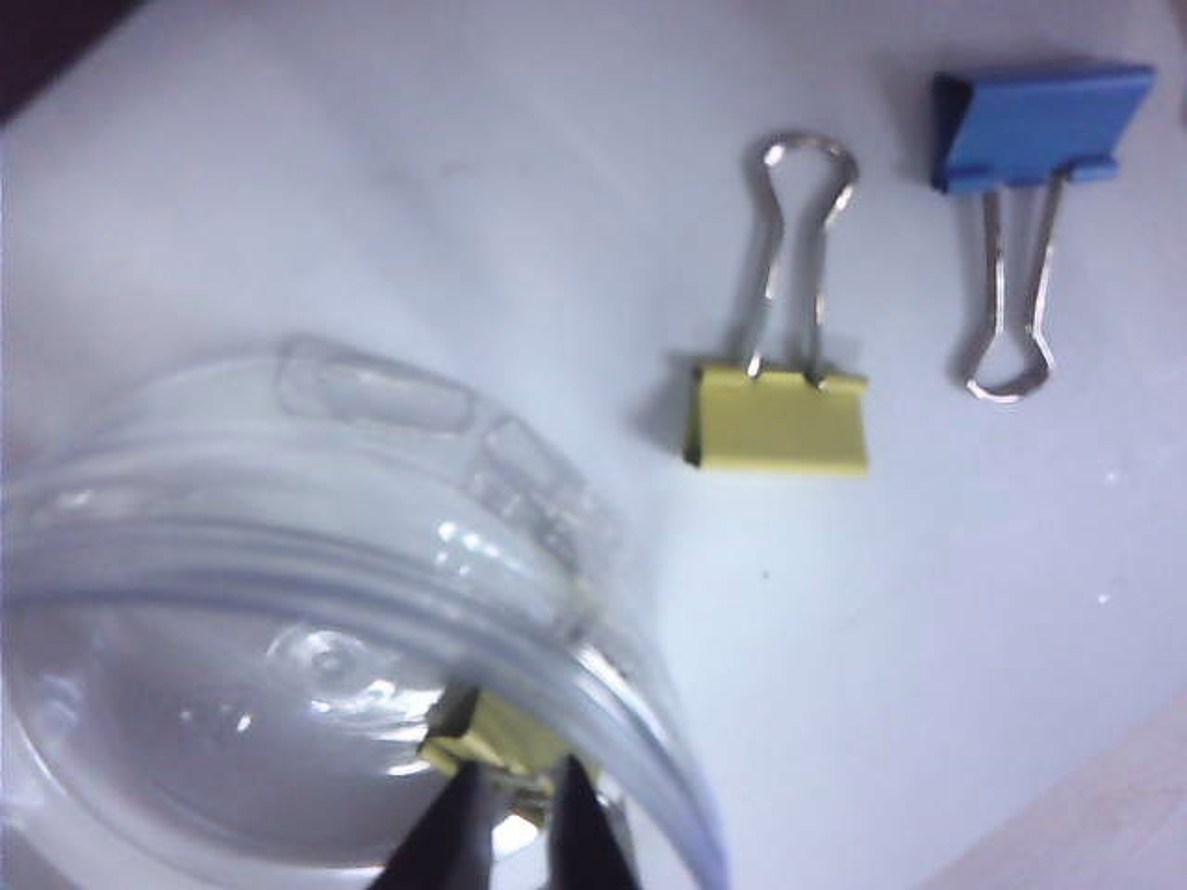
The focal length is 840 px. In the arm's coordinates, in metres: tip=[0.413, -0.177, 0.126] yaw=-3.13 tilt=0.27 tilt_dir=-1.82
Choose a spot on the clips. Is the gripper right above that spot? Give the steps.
Clips: pixel (779, 418)
Spot straight below the gripper: (534, 617)
Error right in the picture ≈ 0.035 m
Error up in the picture ≈ 0.035 m
Picture right, in the arm's axes = (cos(yaw), sin(yaw)) = (cos(-3.13), sin(-3.13)) = (-1.000, -0.012)
Picture up, in the arm's axes = (-sin(yaw), cos(yaw)) = (0.012, -1.000)
Move = error right * picture right + error up * picture up = 0.035 * (-1.000, -0.012) + 0.035 * (0.012, -1.000) = (-0.035, -0.035) m
Target = tip + move = (0.413, -0.177) + (-0.035, -0.035) = (0.378, -0.212) m
Distance to move = sqrt((-0.035)^2 + (-0.035)^2) = 0.049 m
Lined up (within 0.02 m)? 0.049 >= 0.02, so no
